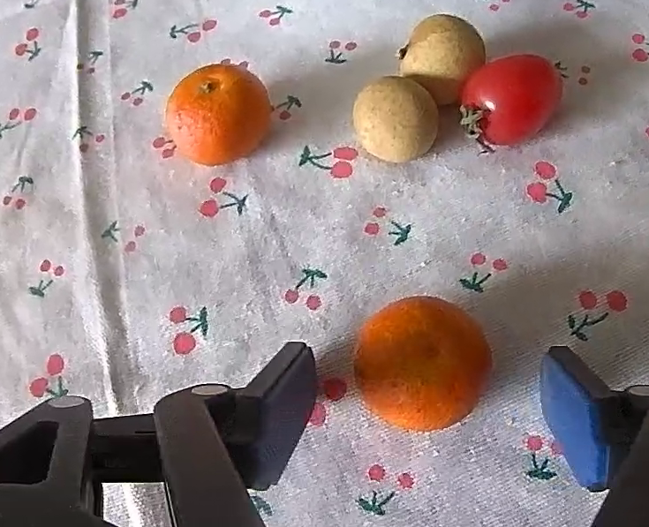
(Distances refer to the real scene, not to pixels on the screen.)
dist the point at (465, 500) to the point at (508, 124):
10.6 cm
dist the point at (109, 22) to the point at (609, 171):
20.5 cm
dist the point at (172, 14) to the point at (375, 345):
17.3 cm
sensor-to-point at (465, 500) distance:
15.3 cm
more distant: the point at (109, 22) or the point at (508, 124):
The point at (109, 22)
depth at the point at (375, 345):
14.8 cm
